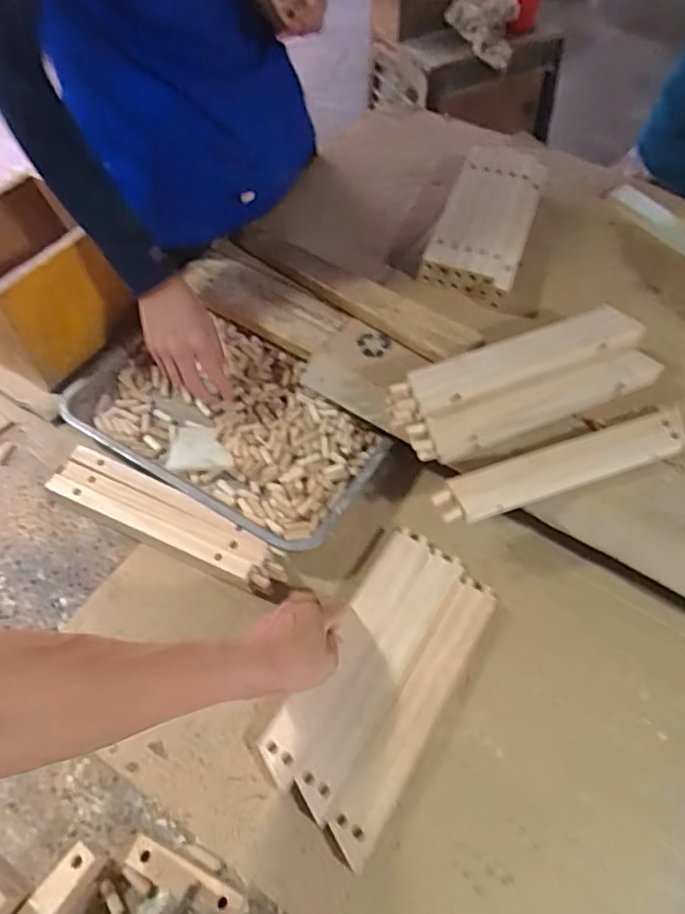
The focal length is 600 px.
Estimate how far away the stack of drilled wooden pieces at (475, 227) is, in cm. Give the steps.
Endpoints: (513, 148), (460, 292)
True size ~ 22.2 cm
Size in pixels = sqrt((513 - 460)**2 + (292 - 148)**2) = 153 px
Depth = focal length * true size / size in pixels = 600 * 22.2 / 153 = 87.1 cm
